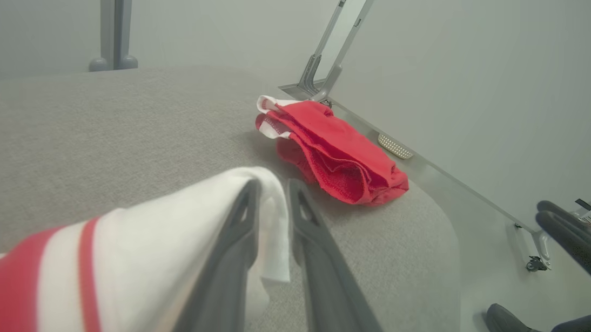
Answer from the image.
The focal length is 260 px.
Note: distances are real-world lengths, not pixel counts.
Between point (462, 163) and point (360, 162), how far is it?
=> 1.056 m
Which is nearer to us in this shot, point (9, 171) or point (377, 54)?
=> Point (9, 171)
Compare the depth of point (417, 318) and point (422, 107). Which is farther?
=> Point (422, 107)
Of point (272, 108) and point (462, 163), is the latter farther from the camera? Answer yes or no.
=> Yes
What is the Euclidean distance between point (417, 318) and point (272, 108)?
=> 0.235 m
